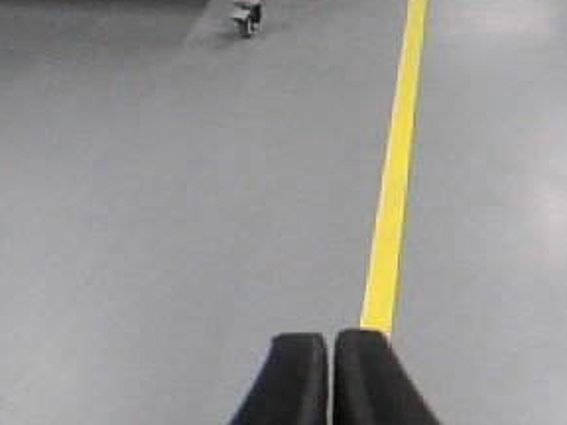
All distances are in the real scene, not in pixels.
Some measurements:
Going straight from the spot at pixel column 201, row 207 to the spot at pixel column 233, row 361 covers 48.2 centimeters.
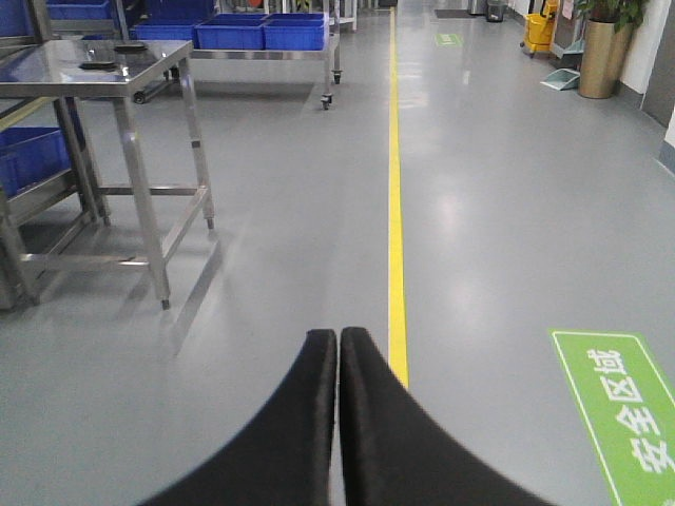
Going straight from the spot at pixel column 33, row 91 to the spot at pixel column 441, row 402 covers 138.7 centimeters.
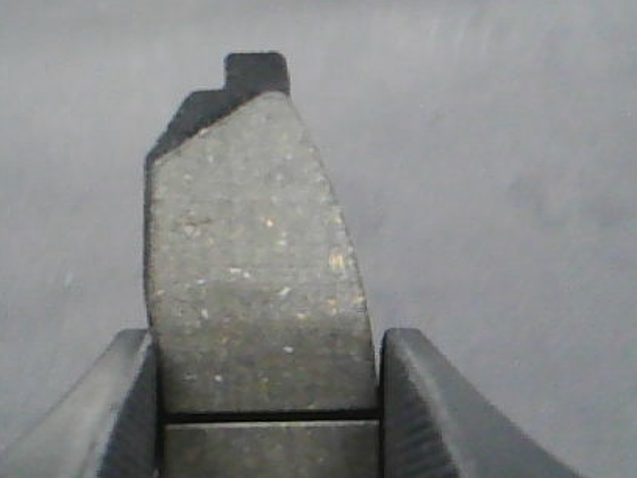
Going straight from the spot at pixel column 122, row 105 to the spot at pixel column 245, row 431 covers 46.6 centimeters.
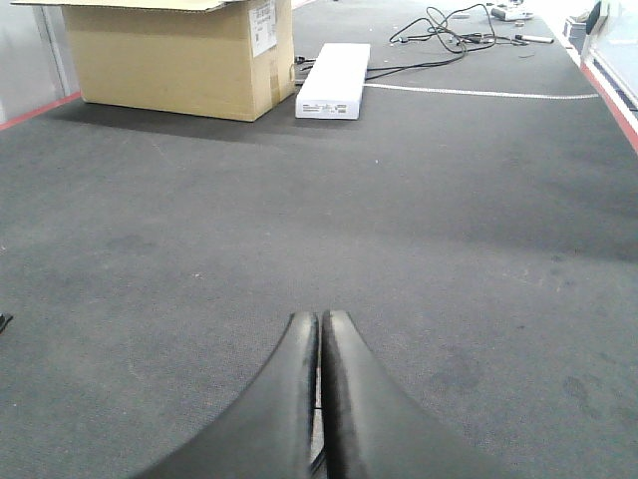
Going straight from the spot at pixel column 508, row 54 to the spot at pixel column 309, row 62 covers 63.5 centimeters.
